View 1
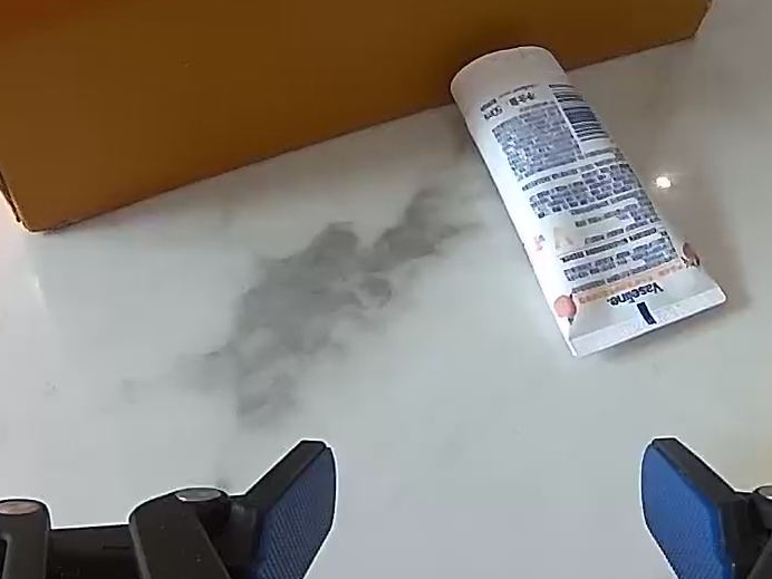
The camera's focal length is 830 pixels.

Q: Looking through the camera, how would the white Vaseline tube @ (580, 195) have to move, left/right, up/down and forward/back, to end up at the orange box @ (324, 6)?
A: Left by 8.0 centimeters, up by 5.8 centimeters, back by 1.7 centimeters.
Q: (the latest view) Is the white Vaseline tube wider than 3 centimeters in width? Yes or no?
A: Yes.
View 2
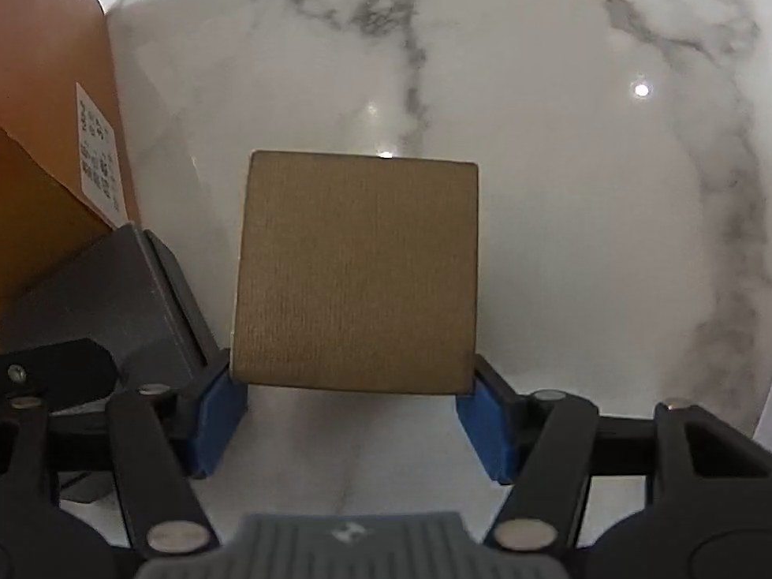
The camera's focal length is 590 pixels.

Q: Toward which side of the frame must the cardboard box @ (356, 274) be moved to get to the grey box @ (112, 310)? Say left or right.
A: Left.
